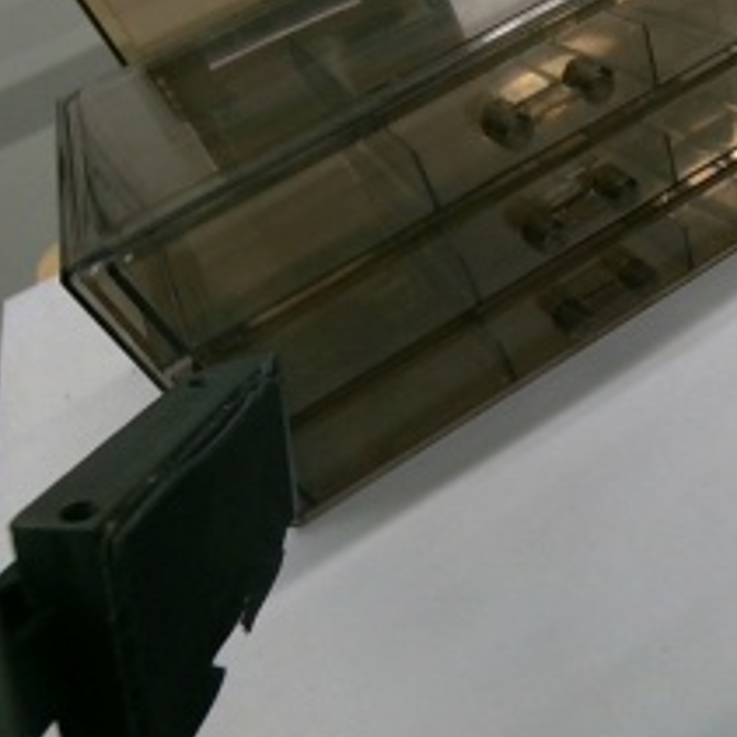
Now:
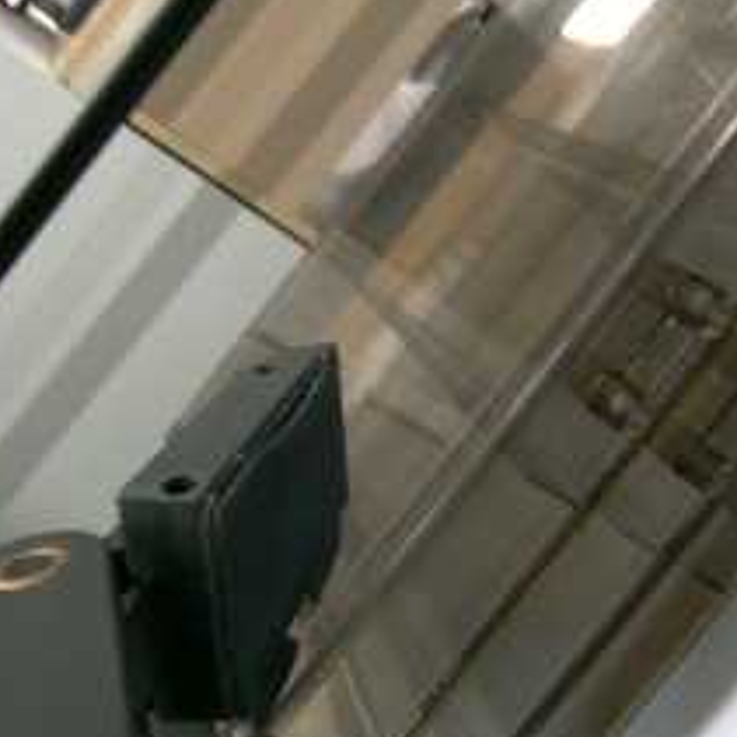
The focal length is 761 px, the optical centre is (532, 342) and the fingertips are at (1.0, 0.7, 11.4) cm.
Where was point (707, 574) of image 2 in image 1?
[508, 359]
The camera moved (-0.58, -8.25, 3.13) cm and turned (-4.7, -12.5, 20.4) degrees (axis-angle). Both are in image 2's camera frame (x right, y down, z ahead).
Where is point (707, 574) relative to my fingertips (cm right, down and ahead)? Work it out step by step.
In image 1: (508, 359)
Lens distortion: small
Corrected for the turn = (508, 359) rotated by (4.7, 12.5, -20.4) degrees = (669, 275)
Shift in y = 275 - 574 = -299 px
Pixels from centre = 275 - 342 = -67 px
Depth = (focal length * move down - pixels from centre * move ahead) / shift = (761 * (-8.25) - (-67) * 3.13) / (-299) = (-6278.25 - (-209.71)) / (-299) = -6068.54 / (-299) = 20.3 cm
Right of the camera = (x - centre x) * depth / focal length = (707 - 532) * 20.3 / 761 = 4.7 cm
Down from the camera = (y - centre y) * depth / focal length = (574 - 342) * 20.3 / 761 = 6.2 cm
Offset = (right, down, depth) - fingertips = (4.7, 6.2, 20.3) - (1.0, 0.7, 11.4) = (3.7, 5.5, 8.9) cm
Between the fingers? no
